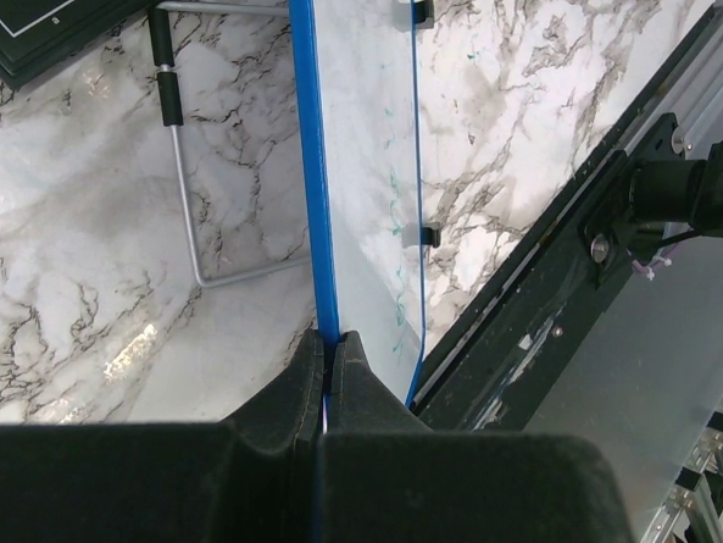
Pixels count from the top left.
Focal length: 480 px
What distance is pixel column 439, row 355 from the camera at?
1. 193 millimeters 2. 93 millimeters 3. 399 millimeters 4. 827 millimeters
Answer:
3.
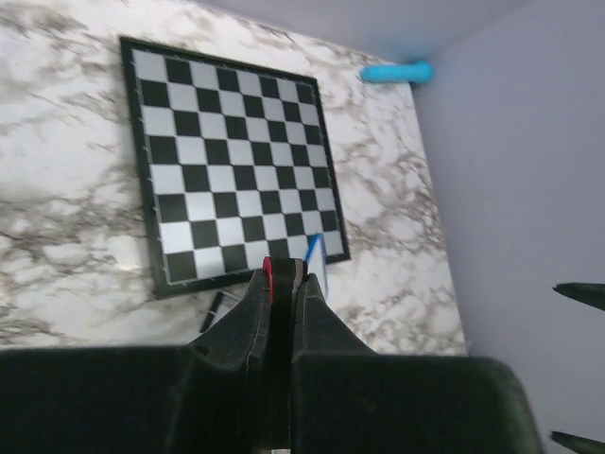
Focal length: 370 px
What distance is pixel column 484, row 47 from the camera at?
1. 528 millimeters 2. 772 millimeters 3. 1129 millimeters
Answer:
2.
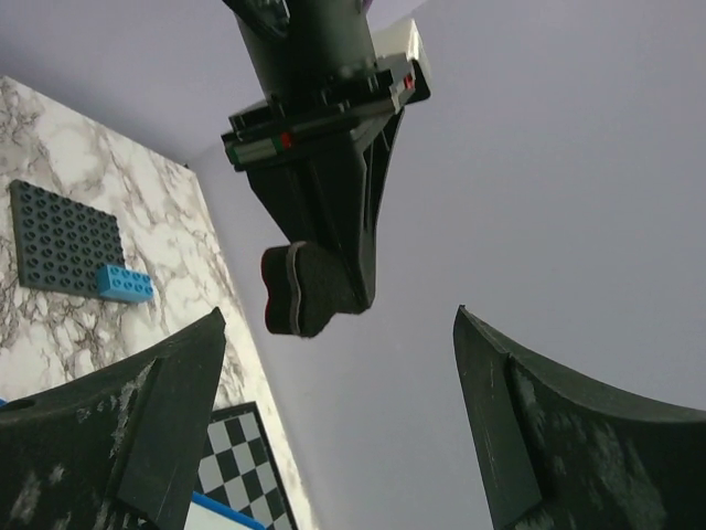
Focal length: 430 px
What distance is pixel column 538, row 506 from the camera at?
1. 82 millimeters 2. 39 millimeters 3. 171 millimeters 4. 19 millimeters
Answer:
1.
